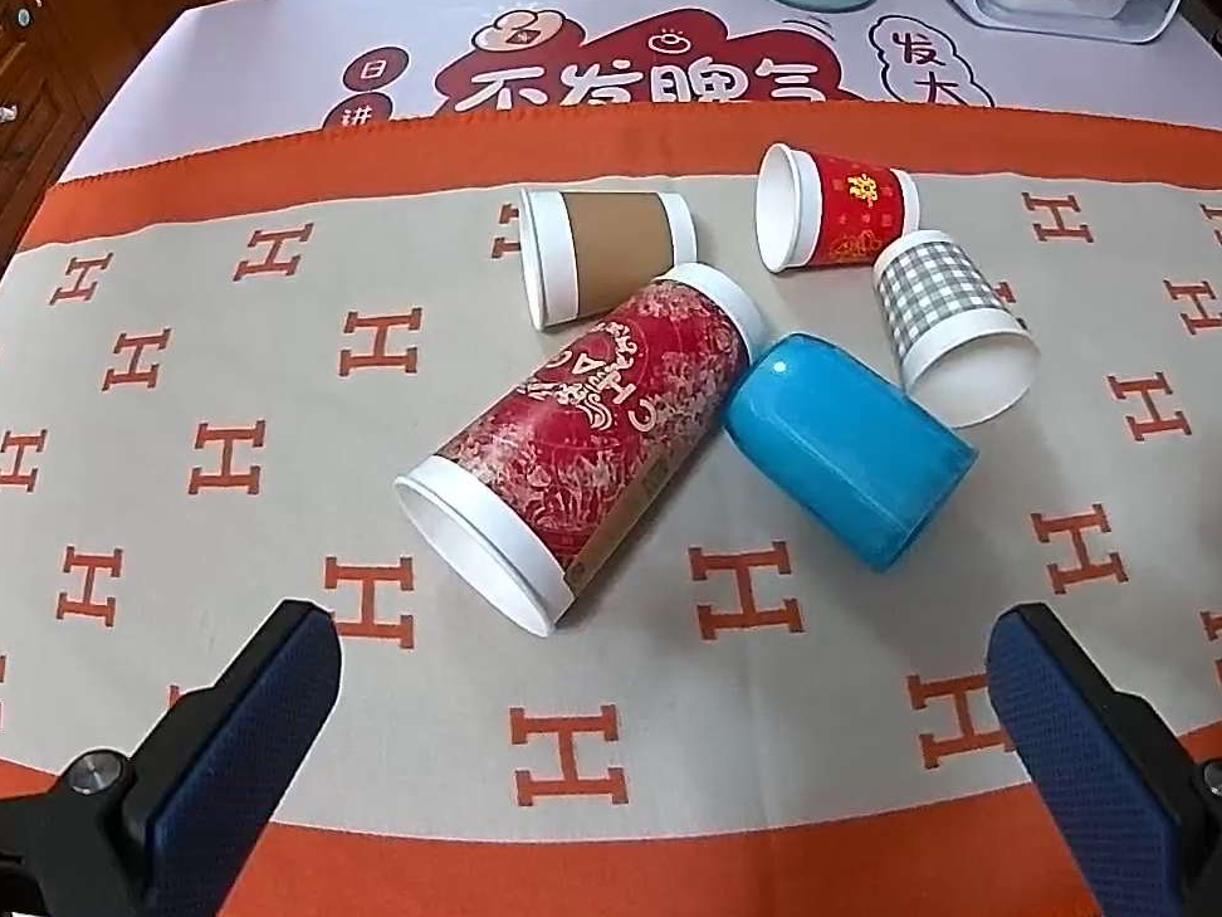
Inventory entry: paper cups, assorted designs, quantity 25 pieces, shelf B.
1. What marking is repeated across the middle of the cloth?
An orange letter H is repeated across it.
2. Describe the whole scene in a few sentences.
Five cups of different colours and sizes are lying on their sides on a cloth that covers part of a table. Two dark gripper fingers with blue pads come in from the lower left and lower right. Beyond the cloth is a white surface printed with red shapes and Chinese characters, with some wooden furniture at the upper left.
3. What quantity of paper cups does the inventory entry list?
25 pieces
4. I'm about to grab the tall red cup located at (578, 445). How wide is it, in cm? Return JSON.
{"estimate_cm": 7.8}
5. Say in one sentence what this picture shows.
Several cups lie on their sides on a patterned cloth, with the two jaws of a gripper reaching in from the bottom corners.
